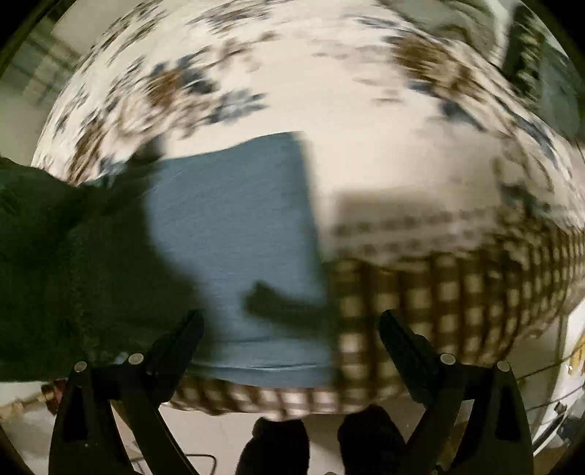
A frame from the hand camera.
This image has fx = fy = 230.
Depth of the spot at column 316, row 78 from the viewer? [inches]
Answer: 7.2
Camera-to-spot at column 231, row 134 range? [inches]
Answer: 7.5
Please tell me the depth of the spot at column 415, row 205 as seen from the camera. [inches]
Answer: 6.6
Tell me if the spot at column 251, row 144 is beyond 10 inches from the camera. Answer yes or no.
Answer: no
